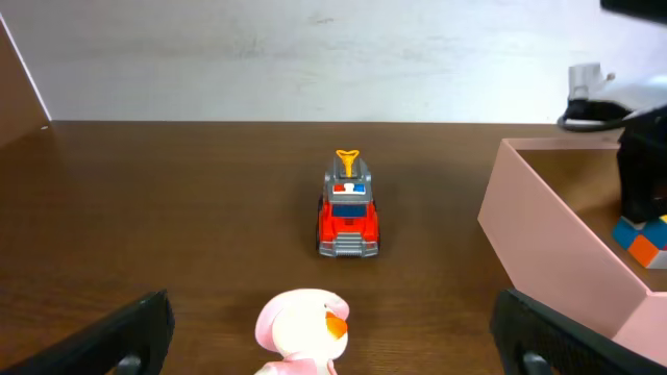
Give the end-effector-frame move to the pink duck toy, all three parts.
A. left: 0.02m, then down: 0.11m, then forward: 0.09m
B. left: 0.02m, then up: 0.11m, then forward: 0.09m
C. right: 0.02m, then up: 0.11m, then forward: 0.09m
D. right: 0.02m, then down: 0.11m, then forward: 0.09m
A
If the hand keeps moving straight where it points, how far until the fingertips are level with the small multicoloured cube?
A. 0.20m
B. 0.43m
A
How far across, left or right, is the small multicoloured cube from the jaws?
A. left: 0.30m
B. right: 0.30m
B
